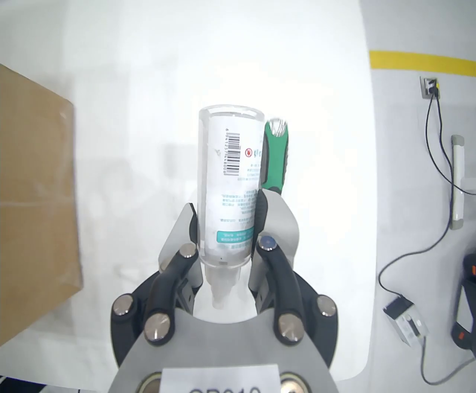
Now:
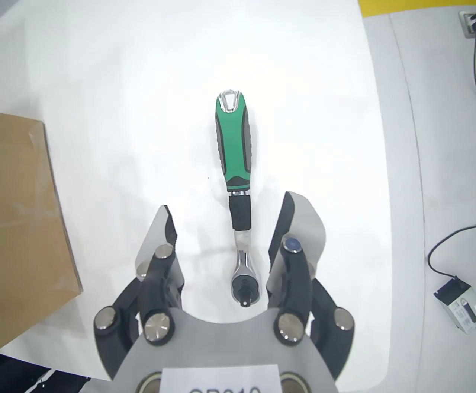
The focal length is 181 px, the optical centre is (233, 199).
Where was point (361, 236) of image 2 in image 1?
[355, 244]
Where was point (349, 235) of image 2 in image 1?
[346, 242]
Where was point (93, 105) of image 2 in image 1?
[139, 102]
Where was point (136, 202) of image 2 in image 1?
[168, 199]
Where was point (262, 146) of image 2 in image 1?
[290, 166]
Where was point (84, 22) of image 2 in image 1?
[141, 24]
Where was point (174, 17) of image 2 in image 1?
[232, 48]
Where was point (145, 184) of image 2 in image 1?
[180, 183]
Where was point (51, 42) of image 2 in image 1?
[99, 30]
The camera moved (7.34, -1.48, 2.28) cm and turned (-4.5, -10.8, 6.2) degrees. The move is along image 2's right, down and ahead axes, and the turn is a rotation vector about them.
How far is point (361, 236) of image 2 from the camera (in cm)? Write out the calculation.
Match in image 1: (355, 244)
Lens distortion: small
With the camera's turn undone = (355, 244) rotated by (4.5, 10.8, -6.2) degrees = (414, 218)
Disparity in x = 414 - 361 = 53 px
Pixels from centre = 414 - 233 = 181 px
Depth = (focal length × move right - pixels from centre × move ahead) / disparity = (181 × 7.34 - 181 × 2.28) / 53 = (1328.54 - 412.68) / 53 = 915.86 / 53 = 17.3 cm
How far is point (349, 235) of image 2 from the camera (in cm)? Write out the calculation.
Match in image 1: (346, 242)
Lens distortion: small
With the camera's turn undone = (346, 242) rotated by (4.5, 10.8, -6.2) degrees = (402, 217)
Disparity in x = 402 - 349 = 53 px
Pixels from centre = 402 - 233 = 169 px
Depth = (focal length × move right - pixels from centre × move ahead) / disparity = (181 × 7.34 - 169 × 2.28) / 53 = (1328.54 - 385.32) / 53 = 943.22 / 53 = 17.8 cm
